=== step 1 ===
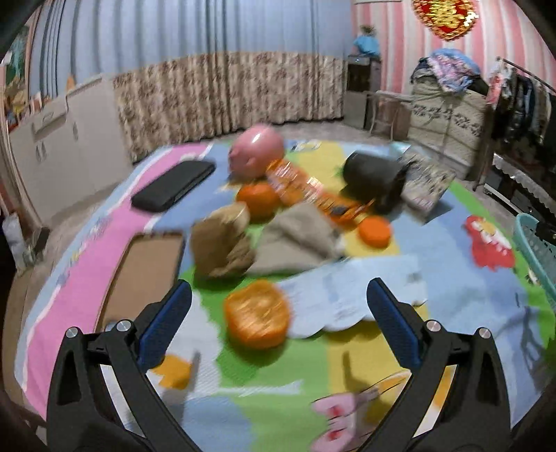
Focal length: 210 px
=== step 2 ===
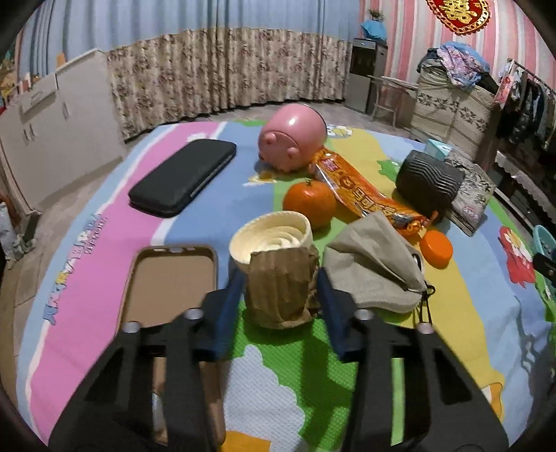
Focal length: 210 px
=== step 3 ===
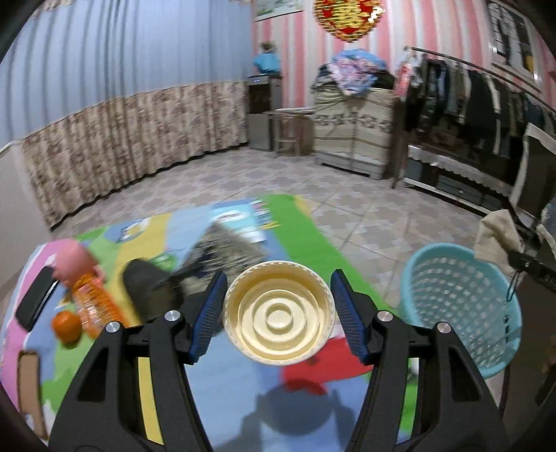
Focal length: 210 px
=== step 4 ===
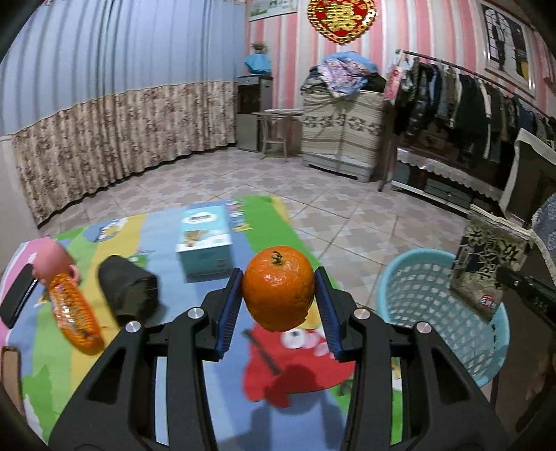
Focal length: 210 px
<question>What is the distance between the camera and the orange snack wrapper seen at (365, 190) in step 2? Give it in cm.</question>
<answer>roughly 23 centimetres</answer>
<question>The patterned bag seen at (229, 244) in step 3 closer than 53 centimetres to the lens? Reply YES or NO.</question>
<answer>YES</answer>
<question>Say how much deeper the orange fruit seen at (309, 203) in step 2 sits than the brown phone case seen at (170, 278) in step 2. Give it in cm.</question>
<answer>roughly 3 centimetres</answer>
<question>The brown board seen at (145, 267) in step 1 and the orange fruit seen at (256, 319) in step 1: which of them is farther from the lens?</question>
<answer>the brown board</answer>
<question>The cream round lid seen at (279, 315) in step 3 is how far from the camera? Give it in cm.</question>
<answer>roughly 10 centimetres</answer>
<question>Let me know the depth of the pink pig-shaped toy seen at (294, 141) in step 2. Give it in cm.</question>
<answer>roughly 22 centimetres</answer>
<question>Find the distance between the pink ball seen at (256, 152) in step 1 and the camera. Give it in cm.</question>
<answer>roughly 29 centimetres</answer>
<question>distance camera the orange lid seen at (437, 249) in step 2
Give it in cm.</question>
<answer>roughly 16 centimetres</answer>
